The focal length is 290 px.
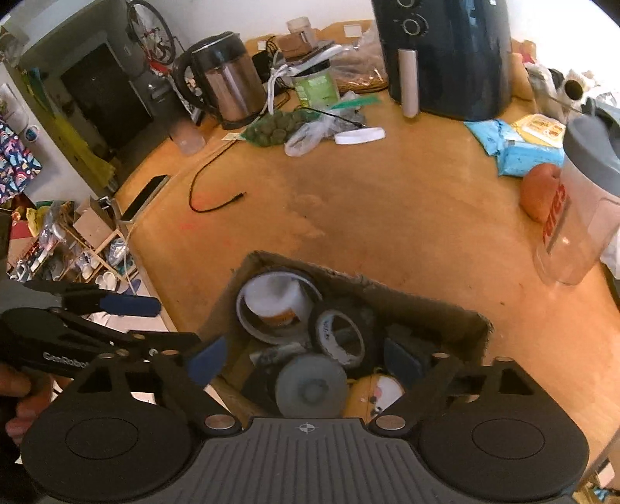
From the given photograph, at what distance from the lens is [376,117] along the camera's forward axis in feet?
1.715

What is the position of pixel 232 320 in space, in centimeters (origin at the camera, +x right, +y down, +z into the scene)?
(-7.4, 5.1, 28.4)

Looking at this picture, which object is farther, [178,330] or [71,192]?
[71,192]

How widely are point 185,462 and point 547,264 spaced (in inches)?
13.25

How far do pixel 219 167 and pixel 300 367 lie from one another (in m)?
0.516

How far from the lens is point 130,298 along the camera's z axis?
0.220 metres

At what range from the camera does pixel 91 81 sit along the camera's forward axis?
268.8 cm

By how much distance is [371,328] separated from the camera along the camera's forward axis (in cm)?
21.5

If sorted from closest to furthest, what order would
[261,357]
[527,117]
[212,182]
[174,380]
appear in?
[174,380], [261,357], [527,117], [212,182]

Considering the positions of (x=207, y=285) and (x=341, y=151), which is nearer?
(x=207, y=285)

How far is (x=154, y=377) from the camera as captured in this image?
0.249 feet

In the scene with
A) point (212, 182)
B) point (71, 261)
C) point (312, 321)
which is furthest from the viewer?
point (71, 261)

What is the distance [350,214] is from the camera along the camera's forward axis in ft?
1.265

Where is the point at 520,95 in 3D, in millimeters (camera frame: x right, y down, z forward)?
(494, -400, 436)

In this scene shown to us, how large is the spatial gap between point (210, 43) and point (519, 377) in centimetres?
79.4

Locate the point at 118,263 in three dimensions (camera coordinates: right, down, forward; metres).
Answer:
(-1.234, -0.040, 1.625)

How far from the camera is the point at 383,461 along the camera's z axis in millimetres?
45

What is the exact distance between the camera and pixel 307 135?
508 mm

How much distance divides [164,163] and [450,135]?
29.10 inches

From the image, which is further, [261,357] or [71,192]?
[71,192]

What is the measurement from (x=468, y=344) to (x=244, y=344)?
22.5 cm

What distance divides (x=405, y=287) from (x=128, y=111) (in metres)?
4.722

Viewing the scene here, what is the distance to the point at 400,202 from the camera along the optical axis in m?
0.371
